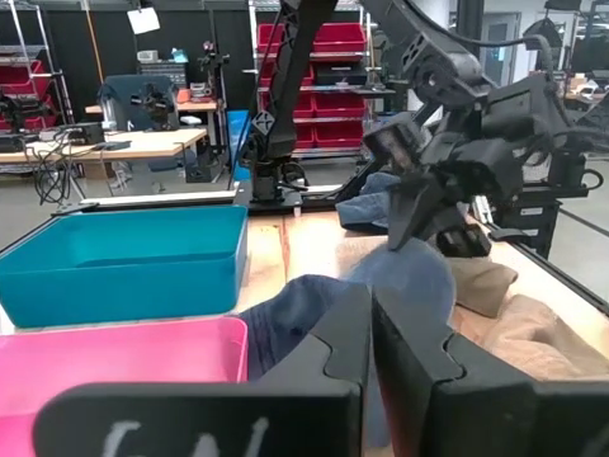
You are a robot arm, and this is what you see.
measured distance the surface at (34,136) to the surface at (99,268): 1.99 m
the surface at (34,136)/the surface at (169,126) farther from lens: the surface at (169,126)
the surface at (320,66) depth value: 3.56 m
depth of the surface at (152,180): 2.89 m
lens-to-surface at (511,344) distance: 0.30 m
measured depth of the surface at (457,46): 0.47 m
distance the surface at (320,66) to the surface at (457,46): 3.31 m
